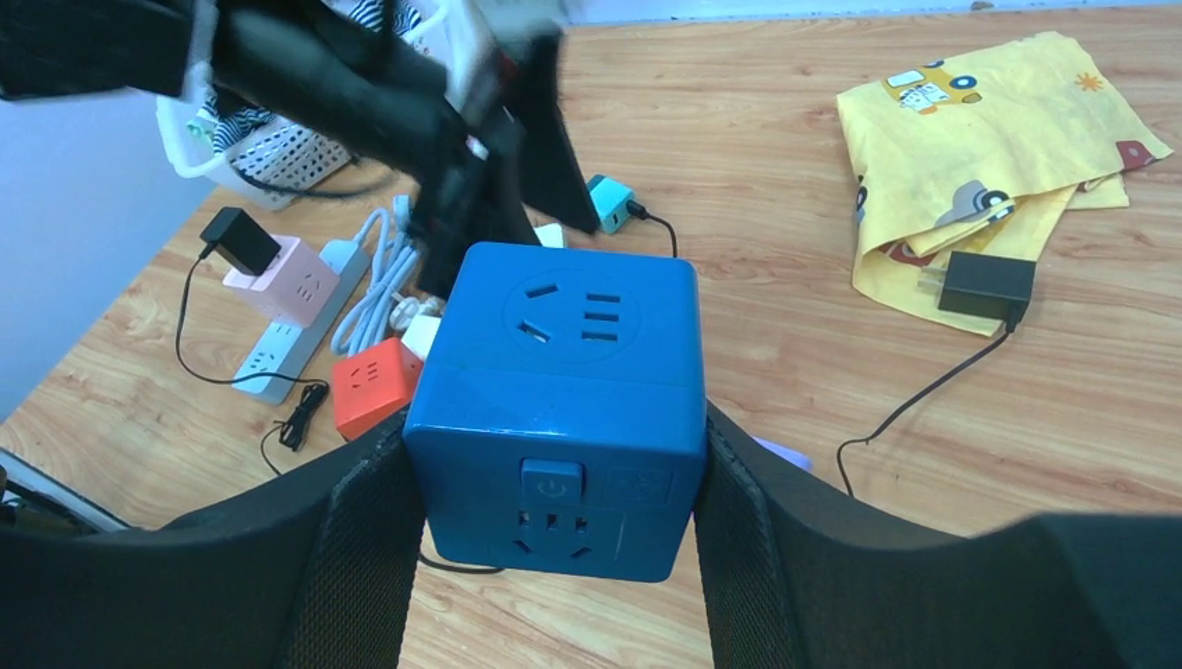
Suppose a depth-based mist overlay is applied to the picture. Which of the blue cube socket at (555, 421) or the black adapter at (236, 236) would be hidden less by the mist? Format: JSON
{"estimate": "the blue cube socket"}
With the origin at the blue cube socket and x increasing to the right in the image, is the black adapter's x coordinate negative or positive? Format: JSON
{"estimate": "negative"}
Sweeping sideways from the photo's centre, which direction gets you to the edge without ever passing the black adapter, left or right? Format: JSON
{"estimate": "right"}
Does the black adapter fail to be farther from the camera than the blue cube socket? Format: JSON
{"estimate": "no"}
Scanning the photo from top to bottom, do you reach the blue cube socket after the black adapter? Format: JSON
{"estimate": "yes"}
